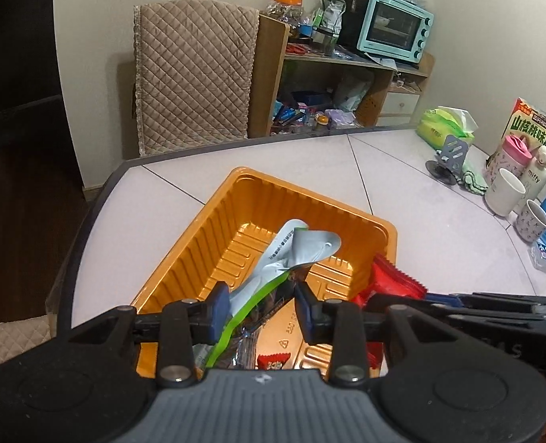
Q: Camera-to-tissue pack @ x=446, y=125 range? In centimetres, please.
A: about 64.2 cm
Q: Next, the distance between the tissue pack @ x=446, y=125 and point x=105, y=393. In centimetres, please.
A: about 81.5 cm
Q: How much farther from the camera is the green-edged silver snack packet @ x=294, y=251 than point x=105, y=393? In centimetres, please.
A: about 10.6 cm
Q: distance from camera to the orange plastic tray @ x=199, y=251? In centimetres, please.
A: about 29.5 cm
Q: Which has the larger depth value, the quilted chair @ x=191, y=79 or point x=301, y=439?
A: the quilted chair @ x=191, y=79
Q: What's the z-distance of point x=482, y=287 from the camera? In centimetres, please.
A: about 38.7 cm
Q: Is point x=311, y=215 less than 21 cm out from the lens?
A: no
